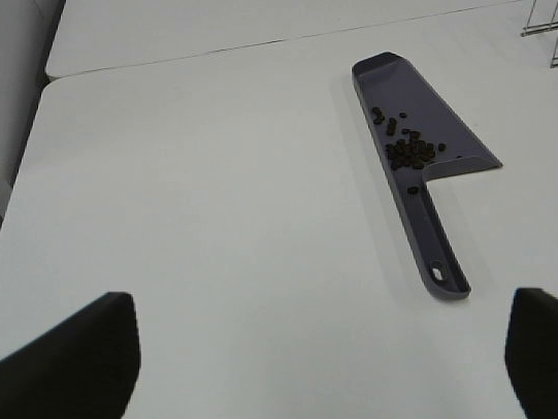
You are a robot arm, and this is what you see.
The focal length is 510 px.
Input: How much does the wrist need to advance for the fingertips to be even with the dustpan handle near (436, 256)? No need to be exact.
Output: The approach-axis offset between the TCP and the dustpan handle is 29 centimeters.
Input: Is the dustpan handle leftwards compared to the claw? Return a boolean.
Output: False
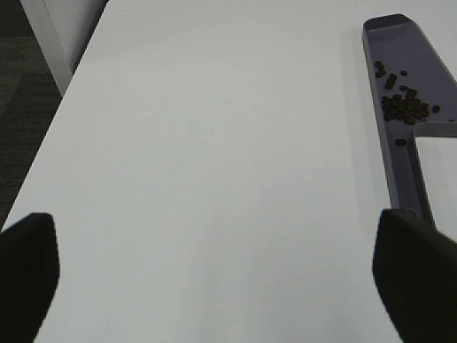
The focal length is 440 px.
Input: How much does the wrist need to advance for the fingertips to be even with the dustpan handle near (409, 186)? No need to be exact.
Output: The approach-axis offset between the TCP and the dustpan handle near (409, 186) is 28 centimeters.
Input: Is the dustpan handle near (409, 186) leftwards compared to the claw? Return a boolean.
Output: False
